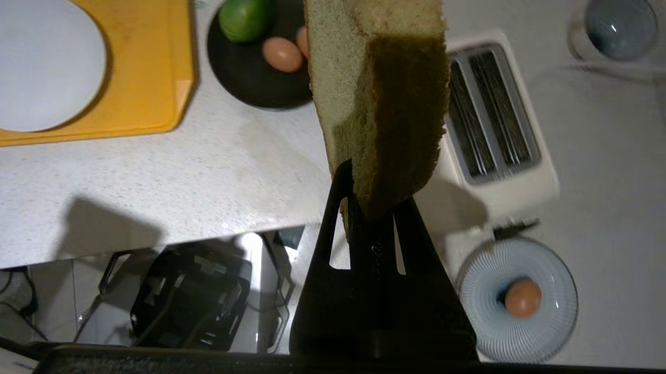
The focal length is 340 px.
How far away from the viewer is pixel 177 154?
0.483 meters

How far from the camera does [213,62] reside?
19.09 inches

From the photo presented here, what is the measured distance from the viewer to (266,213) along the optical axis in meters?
0.484

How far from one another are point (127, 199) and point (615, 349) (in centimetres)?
74.5

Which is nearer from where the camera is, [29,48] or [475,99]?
[475,99]

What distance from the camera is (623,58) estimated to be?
1.756 ft

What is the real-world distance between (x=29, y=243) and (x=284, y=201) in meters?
0.357

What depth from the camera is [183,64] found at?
1.589ft

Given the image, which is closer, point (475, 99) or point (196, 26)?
point (475, 99)

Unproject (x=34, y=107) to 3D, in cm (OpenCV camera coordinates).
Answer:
(-41.8, -11.1, 46.1)

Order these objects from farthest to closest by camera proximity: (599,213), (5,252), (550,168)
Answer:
(599,213) → (5,252) → (550,168)

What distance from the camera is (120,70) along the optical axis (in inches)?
19.17

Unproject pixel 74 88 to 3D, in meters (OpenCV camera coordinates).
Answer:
(-0.366, -0.140, 0.466)

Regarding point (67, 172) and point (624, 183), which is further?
point (624, 183)

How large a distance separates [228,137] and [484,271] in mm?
420

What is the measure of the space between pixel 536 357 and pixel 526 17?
0.526m

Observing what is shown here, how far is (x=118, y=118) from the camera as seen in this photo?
1.576 feet

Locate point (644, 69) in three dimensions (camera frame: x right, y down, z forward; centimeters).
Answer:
(50.9, -19.4, 54.4)

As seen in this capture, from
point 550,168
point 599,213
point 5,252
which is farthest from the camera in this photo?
point 599,213

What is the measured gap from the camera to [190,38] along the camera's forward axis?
497mm

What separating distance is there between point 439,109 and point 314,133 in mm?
444

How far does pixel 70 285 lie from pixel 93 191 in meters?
0.888

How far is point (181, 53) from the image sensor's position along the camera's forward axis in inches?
19.13
